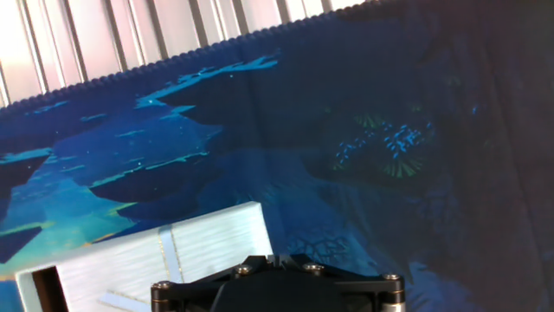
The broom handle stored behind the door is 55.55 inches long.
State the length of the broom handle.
The broom handle is 55.55 inches long.

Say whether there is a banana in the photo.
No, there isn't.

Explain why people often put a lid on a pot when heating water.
A lid keeps heat and steam in, so the water boils faster.

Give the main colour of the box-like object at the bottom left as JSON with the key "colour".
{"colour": "white"}

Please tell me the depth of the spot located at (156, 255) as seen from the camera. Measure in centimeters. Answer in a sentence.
The camera depth at the spot located at (156, 255) is 29.1 cm.

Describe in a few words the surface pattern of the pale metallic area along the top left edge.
Parallel ridges or grooves

